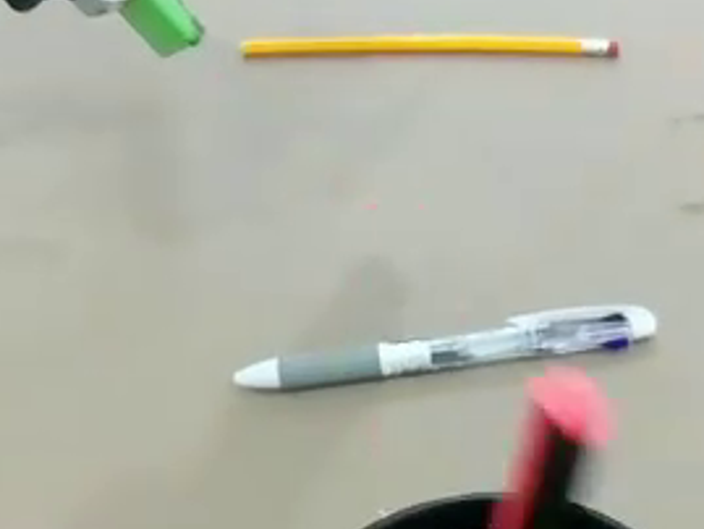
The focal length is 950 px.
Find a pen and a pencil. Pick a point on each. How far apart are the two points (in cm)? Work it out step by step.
Pen: at (566, 331), depth ≈ 31.3 cm
Pencil: at (456, 43), depth ≈ 43.3 cm
Gap across the image ≈ 15.0 cm
Depth gap = 43.3 - 31.3 = 12.0 cm
Total distance = √(gap across the image² + depth gap²) = √(15.0² + 12.0²) = 19.2 cm
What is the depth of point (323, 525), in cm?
28.7
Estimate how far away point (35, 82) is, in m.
0.478
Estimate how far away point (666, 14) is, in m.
0.438
